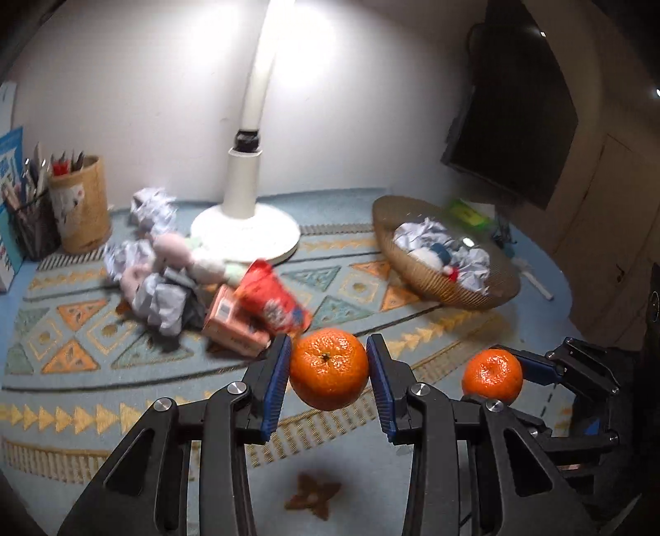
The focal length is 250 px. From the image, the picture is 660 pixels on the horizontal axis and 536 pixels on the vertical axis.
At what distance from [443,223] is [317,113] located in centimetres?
30.7

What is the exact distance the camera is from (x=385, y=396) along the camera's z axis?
0.255 ft

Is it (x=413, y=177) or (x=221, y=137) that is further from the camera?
(x=413, y=177)

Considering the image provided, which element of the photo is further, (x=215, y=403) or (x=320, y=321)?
(x=320, y=321)

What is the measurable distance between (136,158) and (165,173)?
0.058 metres

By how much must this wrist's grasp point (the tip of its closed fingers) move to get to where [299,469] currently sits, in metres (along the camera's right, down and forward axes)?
(-0.020, 0.108, 0.016)

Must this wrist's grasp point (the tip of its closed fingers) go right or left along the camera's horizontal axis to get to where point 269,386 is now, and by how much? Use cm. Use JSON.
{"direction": "left", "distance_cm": 2.0}

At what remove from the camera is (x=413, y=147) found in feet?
1.596

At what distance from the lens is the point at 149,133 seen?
26.0cm

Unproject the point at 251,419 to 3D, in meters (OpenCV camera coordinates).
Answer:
(-0.023, 0.045, 0.067)

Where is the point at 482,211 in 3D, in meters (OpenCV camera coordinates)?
(0.428, -0.176, 0.586)

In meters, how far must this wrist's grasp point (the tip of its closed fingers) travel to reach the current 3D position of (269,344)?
0.107

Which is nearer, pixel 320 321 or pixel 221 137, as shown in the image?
pixel 320 321

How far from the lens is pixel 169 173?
12.45 inches

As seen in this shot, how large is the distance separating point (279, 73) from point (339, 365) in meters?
0.398

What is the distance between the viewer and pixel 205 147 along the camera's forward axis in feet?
1.051

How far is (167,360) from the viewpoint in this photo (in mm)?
183

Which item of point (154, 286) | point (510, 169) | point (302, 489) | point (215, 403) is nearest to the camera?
point (215, 403)

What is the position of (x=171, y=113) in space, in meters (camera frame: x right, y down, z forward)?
(-0.224, -0.234, 0.258)

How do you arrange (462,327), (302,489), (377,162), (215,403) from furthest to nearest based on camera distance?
1. (377,162)
2. (462,327)
3. (302,489)
4. (215,403)

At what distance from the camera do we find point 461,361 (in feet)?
0.863

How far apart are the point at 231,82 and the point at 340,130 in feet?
0.692

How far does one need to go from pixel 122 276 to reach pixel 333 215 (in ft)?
1.184

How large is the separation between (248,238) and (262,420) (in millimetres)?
282

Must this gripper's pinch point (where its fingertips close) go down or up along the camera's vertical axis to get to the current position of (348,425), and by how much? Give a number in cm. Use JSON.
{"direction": "down", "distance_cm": 9.0}

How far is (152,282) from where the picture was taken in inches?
6.92

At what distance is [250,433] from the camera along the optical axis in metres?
0.063
